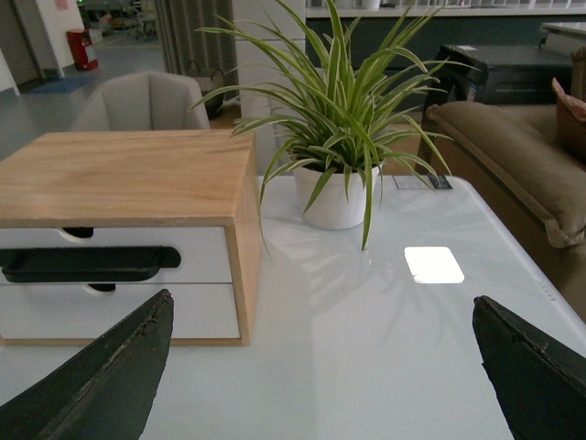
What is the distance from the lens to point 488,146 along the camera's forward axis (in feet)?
4.338

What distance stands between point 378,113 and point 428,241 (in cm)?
26.3

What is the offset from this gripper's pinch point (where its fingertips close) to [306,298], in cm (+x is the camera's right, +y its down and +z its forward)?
(1.3, 9.5, 47.9)

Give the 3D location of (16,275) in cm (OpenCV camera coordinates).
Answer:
(-29.2, 5.4, 38.2)

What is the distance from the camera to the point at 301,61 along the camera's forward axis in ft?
2.004

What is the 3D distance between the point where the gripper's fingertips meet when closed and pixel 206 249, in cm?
31.6

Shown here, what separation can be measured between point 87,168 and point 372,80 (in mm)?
445

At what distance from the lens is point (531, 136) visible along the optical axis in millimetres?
1299

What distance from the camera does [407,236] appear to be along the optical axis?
0.716 m

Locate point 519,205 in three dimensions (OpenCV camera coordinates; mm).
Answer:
(705, -57, 1127)

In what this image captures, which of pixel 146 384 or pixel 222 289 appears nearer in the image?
pixel 146 384

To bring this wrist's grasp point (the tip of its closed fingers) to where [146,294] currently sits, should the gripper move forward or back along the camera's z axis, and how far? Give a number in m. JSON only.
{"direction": "forward", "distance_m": 0.335}

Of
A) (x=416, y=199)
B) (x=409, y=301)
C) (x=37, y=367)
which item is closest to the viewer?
(x=37, y=367)

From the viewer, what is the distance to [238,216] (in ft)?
1.335

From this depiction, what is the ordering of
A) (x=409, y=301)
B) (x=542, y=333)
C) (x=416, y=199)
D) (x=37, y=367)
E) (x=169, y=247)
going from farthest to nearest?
(x=416, y=199) > (x=409, y=301) > (x=37, y=367) > (x=169, y=247) > (x=542, y=333)

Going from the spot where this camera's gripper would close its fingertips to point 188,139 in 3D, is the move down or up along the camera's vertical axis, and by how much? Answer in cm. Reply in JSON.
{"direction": "up", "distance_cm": 15.4}

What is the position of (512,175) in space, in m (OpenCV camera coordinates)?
(0.706, -0.157, 1.166)

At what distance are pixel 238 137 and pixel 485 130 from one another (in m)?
1.179

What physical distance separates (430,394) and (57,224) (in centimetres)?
47.1

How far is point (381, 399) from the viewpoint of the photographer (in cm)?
44.1

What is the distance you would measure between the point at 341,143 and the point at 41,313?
0.506 metres

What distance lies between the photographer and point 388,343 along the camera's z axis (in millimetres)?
508

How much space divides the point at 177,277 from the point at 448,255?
1.602 feet

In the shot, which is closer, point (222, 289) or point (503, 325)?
point (503, 325)

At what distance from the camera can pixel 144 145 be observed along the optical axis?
547 millimetres

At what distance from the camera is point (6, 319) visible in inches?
18.15

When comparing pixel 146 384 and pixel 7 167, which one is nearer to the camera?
pixel 146 384
